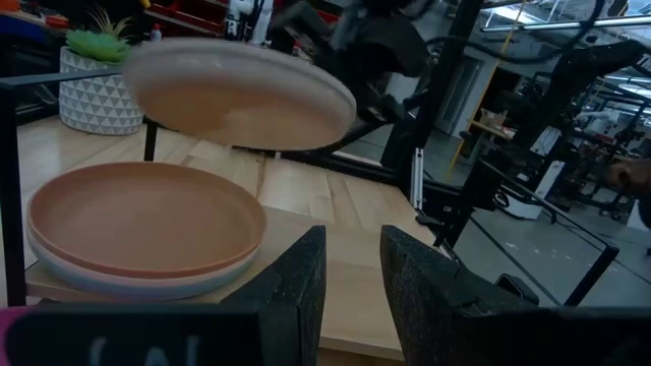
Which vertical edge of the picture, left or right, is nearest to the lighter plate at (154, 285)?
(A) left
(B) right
(A) left
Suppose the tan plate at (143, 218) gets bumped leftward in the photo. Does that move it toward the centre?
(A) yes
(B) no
(B) no
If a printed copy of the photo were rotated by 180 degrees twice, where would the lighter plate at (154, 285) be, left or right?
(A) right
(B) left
(B) left
